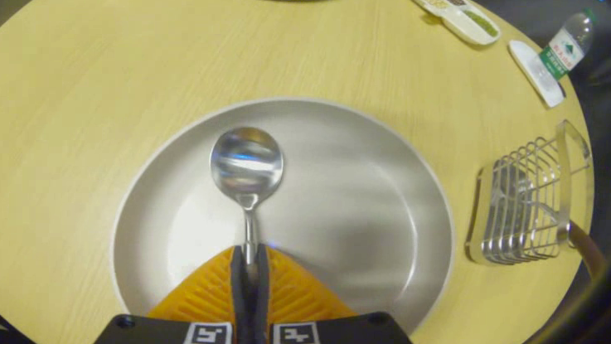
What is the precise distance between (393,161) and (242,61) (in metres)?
0.154

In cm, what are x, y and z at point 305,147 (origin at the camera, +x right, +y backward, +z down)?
(0.0, -18.3, -1.9)

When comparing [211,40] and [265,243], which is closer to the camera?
[265,243]

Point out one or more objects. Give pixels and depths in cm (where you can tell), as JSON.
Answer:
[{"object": "water bottle", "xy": [567, 46]}, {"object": "wire cutlery holder", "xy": [526, 203]}, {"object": "brown-handled utensil", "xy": [579, 245]}, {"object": "large pale round plate", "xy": [372, 200], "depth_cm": 18.2}, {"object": "white divided tray", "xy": [451, 11], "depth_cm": 29.4}, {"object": "shiny metal spoon", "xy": [246, 167], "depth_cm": 16.3}]

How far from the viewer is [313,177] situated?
0.179 metres

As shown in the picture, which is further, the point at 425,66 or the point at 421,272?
the point at 425,66

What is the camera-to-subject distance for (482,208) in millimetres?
191

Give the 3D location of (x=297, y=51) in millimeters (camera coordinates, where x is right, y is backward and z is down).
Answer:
(-4, -225, -124)

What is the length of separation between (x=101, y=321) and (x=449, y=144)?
323mm

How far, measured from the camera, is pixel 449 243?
6.20 inches

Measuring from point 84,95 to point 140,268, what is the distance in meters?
0.180

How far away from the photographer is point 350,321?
0.246ft

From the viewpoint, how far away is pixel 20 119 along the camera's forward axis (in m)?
0.150

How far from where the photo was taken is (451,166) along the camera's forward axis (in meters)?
0.213

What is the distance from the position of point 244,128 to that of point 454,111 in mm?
204

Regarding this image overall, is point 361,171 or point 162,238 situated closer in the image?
point 162,238

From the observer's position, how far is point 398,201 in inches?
7.21

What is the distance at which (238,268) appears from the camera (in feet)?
0.388
